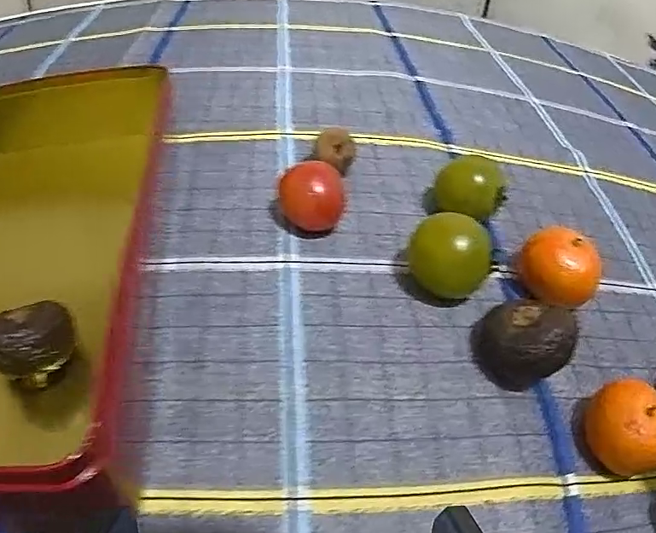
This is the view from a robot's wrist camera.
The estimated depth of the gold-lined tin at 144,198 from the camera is 18.5 cm.
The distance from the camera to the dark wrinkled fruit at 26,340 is 15.8 cm.
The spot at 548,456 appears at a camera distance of 17.8 cm.
